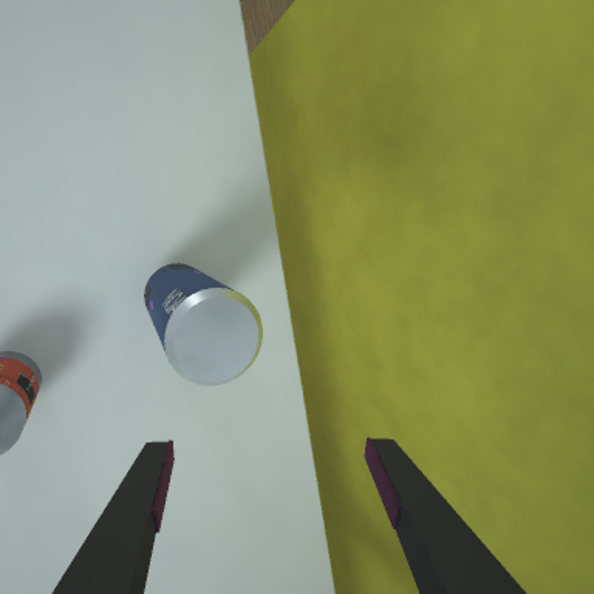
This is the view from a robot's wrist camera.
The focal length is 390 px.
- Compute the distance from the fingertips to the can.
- 7.7 centimeters.
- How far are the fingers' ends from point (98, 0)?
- 31.1 centimeters.
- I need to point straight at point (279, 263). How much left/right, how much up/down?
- Right: 2.5 centimeters; up: 0.1 centimeters.
